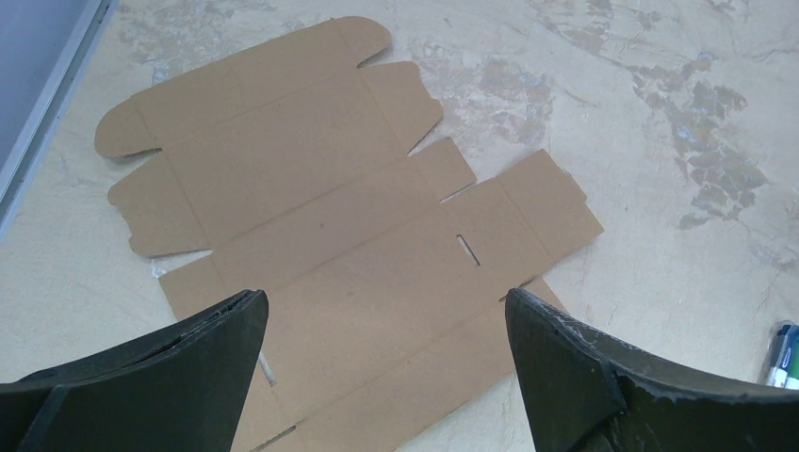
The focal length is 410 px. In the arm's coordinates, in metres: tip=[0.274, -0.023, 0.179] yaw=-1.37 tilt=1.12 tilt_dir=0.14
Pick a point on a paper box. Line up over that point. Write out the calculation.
Paper box: pixel (331, 208)
Going straight down, the gripper lands at: (364, 324)
Error right in the image ≈ -0.029 m
Error up in the image ≈ 0.089 m
Image right, in the arm's axes = (cos(yaw), sin(yaw)) = (cos(-1.37), sin(-1.37)) = (0.199, -0.980)
Image up, in the arm's axes = (-sin(yaw), cos(yaw)) = (0.980, 0.199)
Move = error right × image right + error up × image up = -0.029 × (0.199, -0.980) + 0.089 × (0.980, 0.199) = (0.081, 0.046) m
New position = tip + move = (0.274, -0.023) + (0.081, 0.046) = (0.355, 0.023) m
Distance to move = √(0.081² + 0.046²) = 0.093 m
Lined up already (within 0.02 m)? 0.093 ≥ 0.02, so no
